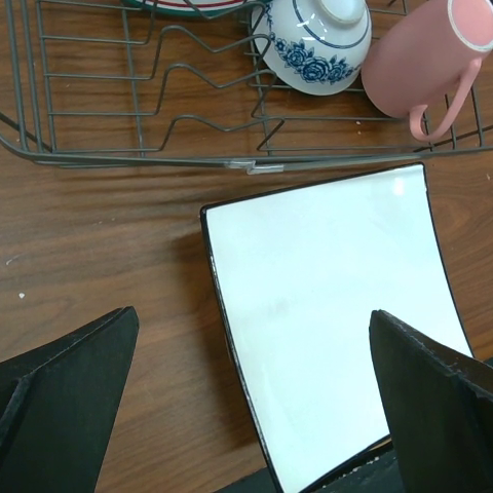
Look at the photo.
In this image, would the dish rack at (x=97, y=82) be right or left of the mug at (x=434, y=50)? Left
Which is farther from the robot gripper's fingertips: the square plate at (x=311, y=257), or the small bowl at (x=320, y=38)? The small bowl
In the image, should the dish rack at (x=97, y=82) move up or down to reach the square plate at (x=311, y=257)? Down
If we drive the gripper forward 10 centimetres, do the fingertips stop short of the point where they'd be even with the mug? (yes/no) Yes
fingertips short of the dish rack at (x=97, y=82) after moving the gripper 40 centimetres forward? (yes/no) No
